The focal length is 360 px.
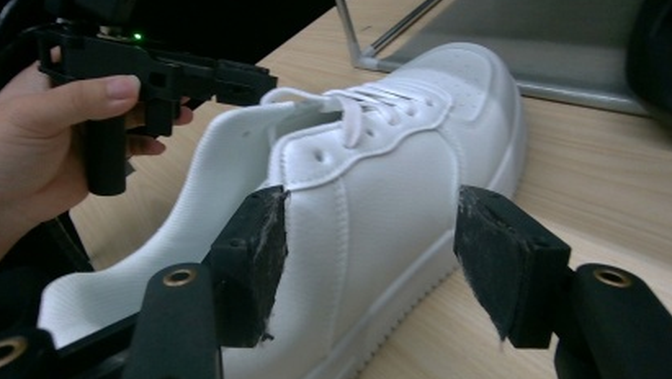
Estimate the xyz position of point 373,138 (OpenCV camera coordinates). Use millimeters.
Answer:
(15, -21, 146)

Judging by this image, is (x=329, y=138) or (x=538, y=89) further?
(x=538, y=89)

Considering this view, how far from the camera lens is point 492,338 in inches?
6.30

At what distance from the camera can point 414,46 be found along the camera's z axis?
0.35 m

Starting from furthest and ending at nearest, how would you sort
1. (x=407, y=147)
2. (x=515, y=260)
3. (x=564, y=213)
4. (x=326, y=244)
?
(x=564, y=213) → (x=407, y=147) → (x=326, y=244) → (x=515, y=260)

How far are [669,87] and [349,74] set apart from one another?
0.26m

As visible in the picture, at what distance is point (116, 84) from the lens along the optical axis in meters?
0.20

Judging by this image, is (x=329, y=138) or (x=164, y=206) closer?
(x=329, y=138)

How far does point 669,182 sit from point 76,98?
12.53 inches

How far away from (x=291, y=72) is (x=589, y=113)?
30.0 cm

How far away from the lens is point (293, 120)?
0.16 m

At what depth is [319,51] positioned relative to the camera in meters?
0.43

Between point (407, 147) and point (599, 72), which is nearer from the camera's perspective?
point (407, 147)

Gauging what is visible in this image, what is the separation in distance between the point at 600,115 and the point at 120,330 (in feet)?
0.90

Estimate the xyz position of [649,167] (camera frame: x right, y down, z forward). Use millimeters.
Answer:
(171, -12, 190)

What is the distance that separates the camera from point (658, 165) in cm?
18.9

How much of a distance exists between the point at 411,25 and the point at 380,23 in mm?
56

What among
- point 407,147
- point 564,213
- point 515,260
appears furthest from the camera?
point 564,213

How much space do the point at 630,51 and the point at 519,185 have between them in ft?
0.36

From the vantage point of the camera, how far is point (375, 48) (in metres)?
0.37

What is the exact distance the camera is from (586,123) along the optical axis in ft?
0.74

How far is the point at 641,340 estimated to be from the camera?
0.166ft

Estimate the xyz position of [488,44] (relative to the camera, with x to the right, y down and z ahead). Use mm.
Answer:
(134, -128, 310)
